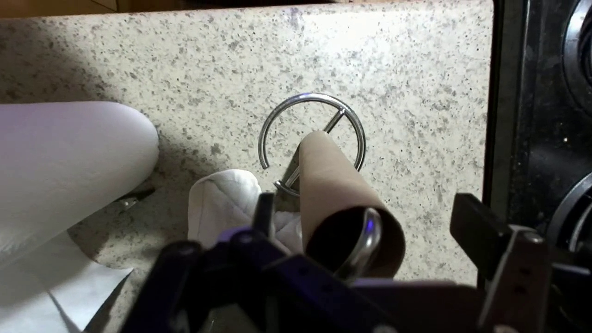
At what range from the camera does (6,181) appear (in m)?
0.205

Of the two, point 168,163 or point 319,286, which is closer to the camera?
point 319,286

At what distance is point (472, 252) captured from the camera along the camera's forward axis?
14.1 cm

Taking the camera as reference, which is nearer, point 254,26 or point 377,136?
point 254,26

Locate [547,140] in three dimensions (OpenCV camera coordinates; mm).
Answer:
(284, -31, 389)

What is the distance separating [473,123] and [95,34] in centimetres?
46.7

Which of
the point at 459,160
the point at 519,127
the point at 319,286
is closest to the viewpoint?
the point at 319,286

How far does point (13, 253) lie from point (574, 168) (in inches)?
21.24

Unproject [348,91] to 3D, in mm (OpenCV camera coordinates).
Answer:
(60, -92, 413)

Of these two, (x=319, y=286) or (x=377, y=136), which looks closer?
(x=319, y=286)

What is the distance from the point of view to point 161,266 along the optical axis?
0.101 metres

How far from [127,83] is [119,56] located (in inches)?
1.26

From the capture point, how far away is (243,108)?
1.364 feet

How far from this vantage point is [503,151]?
0.402 m

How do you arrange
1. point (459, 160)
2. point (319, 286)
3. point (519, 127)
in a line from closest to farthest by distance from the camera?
point (319, 286) → point (519, 127) → point (459, 160)

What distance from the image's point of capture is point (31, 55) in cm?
40.1

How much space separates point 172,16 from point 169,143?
149 millimetres

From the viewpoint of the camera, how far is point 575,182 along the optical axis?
0.400m

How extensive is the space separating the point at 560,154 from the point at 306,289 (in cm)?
43.3

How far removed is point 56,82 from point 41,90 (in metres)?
0.021

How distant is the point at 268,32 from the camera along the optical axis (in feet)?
1.304

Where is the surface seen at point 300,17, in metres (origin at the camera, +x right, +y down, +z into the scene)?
(0.003, -0.173, 0.394)

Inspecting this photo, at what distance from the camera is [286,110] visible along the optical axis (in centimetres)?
41.7
